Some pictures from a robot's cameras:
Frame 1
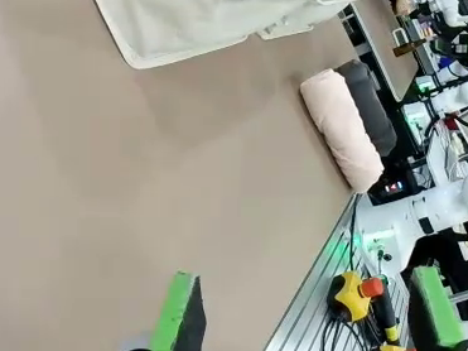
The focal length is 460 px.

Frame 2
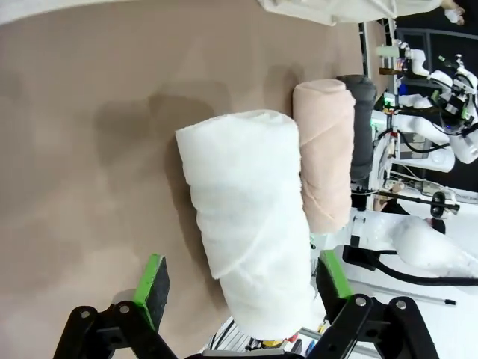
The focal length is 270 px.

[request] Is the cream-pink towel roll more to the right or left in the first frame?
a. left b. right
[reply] b.
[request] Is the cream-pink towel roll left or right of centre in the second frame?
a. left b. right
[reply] b.
